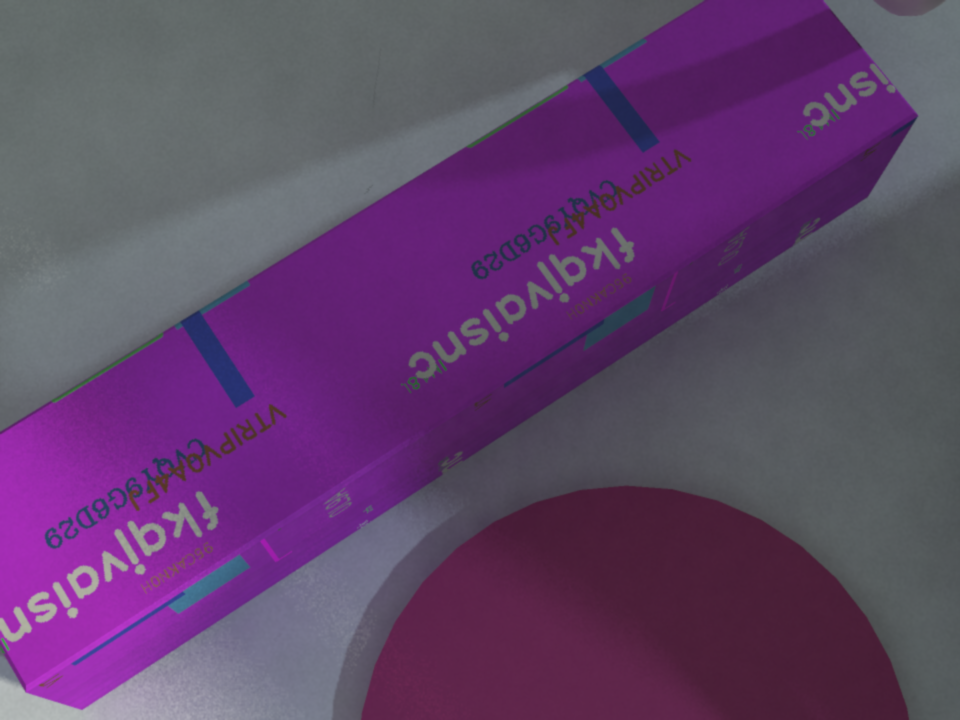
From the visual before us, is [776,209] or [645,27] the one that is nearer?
[776,209]

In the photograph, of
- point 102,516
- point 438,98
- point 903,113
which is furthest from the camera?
point 438,98

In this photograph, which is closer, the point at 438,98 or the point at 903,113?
the point at 903,113

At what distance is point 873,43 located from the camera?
0.334 m

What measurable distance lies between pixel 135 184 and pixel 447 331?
9.0 cm

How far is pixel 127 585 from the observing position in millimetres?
259

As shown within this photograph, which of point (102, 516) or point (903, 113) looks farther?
point (903, 113)

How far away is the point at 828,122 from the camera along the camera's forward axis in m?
0.285

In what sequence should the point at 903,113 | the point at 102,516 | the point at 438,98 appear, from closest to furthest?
the point at 102,516, the point at 903,113, the point at 438,98

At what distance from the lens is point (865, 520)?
0.304m

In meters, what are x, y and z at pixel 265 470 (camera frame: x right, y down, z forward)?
(-0.037, 0.019, 0.265)

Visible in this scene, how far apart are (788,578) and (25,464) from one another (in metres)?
0.143

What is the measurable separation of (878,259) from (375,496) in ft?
0.383

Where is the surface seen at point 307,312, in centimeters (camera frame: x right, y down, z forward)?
(-3.1, -0.8, 27.3)

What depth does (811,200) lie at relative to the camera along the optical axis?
293 millimetres

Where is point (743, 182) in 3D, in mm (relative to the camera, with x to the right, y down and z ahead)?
(48, -32, 281)

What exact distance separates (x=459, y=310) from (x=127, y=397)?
6.0 cm

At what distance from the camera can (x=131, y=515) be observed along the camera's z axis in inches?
10.34

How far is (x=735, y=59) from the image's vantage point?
0.288 meters

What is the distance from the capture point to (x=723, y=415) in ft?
1.017

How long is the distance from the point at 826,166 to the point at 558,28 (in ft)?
0.260

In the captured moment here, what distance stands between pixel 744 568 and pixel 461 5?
0.135 meters

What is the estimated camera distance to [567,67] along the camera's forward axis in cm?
33.2
